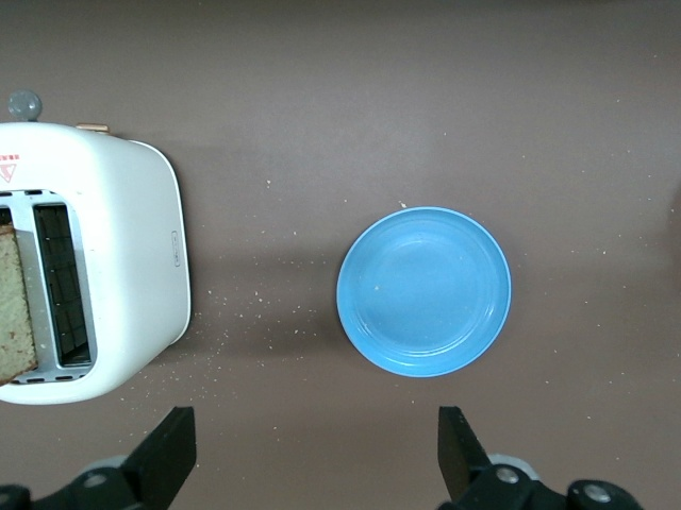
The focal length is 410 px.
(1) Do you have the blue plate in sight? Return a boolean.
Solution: True
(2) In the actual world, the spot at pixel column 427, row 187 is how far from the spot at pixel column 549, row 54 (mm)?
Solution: 200 mm.
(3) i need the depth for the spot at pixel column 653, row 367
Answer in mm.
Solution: 520 mm.
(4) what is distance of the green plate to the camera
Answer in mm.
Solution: Not visible.
